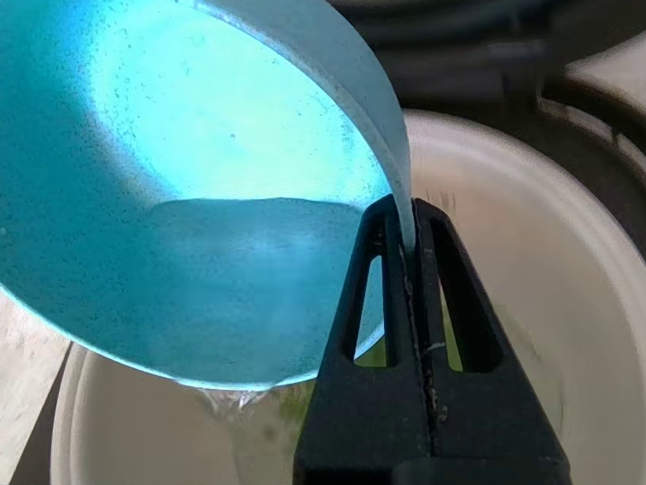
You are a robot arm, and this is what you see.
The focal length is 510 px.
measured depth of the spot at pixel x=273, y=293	6.0 inches
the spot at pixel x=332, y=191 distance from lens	6.1 inches
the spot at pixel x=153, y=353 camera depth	5.5 inches
